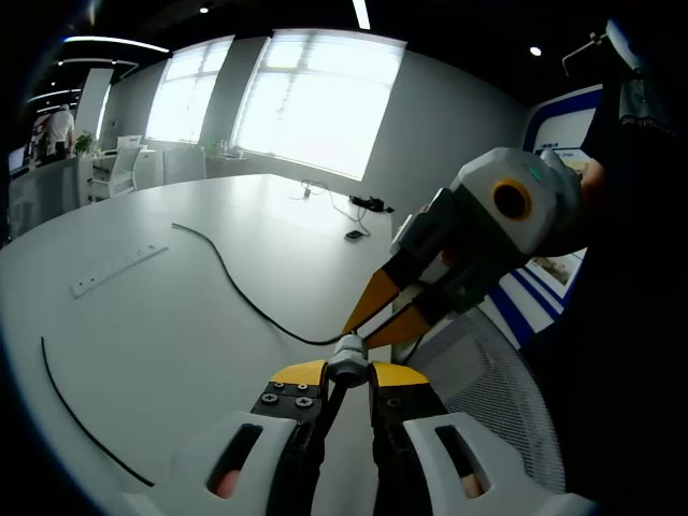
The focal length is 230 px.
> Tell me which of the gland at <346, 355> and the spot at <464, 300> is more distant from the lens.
spot at <464, 300>
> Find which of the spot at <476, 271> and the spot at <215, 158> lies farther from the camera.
spot at <215, 158>
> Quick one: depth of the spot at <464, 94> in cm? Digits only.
160
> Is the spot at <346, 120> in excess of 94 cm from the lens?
Yes
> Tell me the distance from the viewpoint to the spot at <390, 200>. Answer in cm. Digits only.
222
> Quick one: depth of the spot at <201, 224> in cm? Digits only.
62
